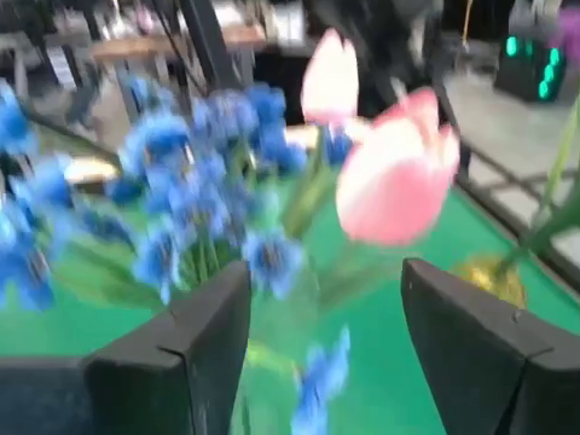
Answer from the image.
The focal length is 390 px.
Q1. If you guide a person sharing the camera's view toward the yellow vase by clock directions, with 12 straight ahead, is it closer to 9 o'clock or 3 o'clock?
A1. 3 o'clock

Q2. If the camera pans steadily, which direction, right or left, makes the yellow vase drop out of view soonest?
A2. left

